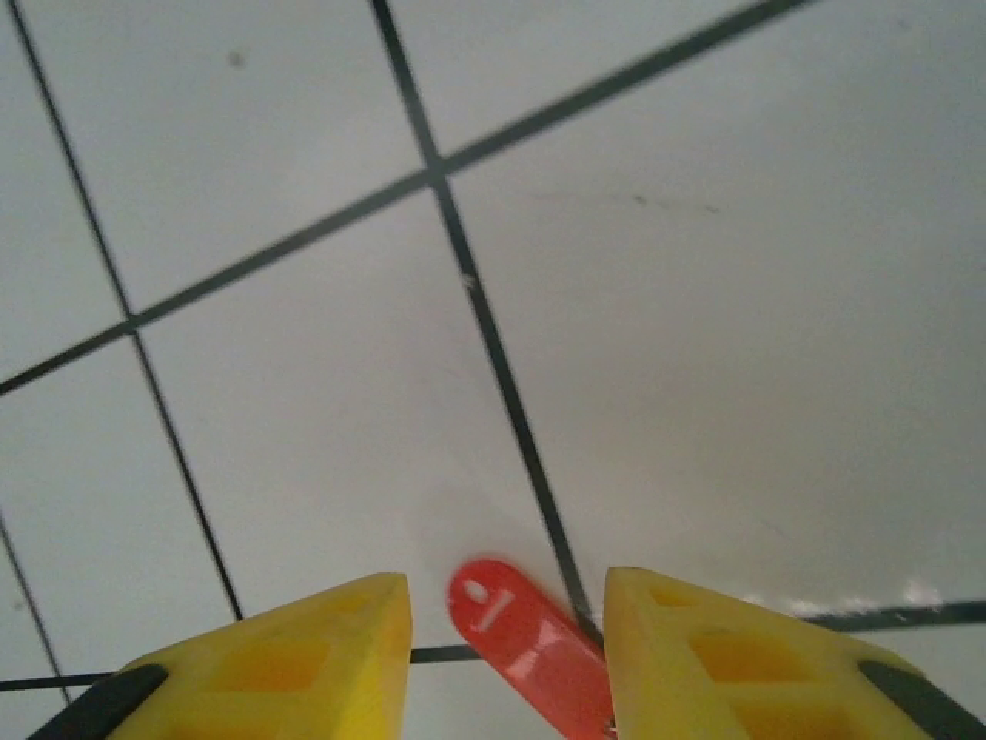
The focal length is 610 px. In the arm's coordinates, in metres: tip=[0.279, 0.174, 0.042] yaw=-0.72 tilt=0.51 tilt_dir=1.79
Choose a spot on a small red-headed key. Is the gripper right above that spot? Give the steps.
Small red-headed key: at (504, 617)
Where the gripper would land: (570, 523)
Error right in the image ≈ -0.014 m
Error up in the image ≈ -0.022 m
Image right, in the arm's axes = (cos(yaw), sin(yaw)) = (cos(-0.72), sin(-0.72)) = (0.752, -0.659)
Image up, in the arm's axes = (-sin(yaw), cos(yaw)) = (0.659, 0.752)
Move = error right × image right + error up × image up = -0.014 × (0.752, -0.659) + (-0.022) × (0.659, 0.752) = (-0.025, -0.007) m
New position = tip + move = (0.279, 0.174) + (-0.025, -0.007) = (0.254, 0.167) m
Distance to move = √((-0.025)² + (-0.007)²) = 0.026 m
Lined up (within 0.02 m)? 0.026 ≥ 0.02, so no
